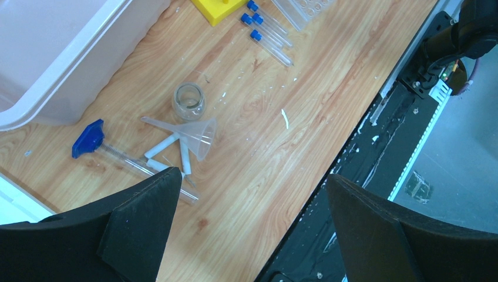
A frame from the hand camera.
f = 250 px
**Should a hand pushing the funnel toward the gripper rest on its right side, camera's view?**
No.

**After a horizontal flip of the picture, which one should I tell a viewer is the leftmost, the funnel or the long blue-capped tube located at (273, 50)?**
The long blue-capped tube.

